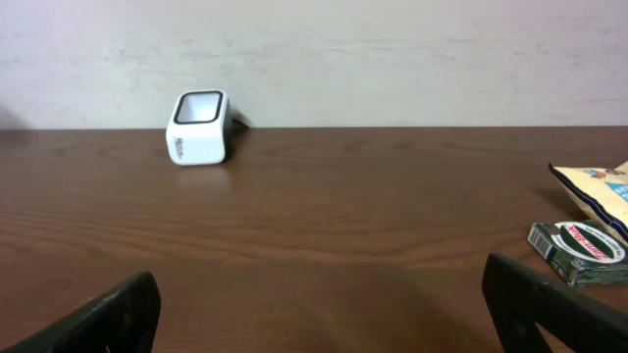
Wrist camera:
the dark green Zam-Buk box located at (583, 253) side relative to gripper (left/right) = right
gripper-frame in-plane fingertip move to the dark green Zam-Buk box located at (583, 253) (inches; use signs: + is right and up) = (9.6, -4.4)
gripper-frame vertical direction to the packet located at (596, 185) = down
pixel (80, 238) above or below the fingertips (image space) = above
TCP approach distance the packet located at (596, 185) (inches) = 9.0
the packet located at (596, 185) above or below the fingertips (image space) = above
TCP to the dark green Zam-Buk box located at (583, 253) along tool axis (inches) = 6.3
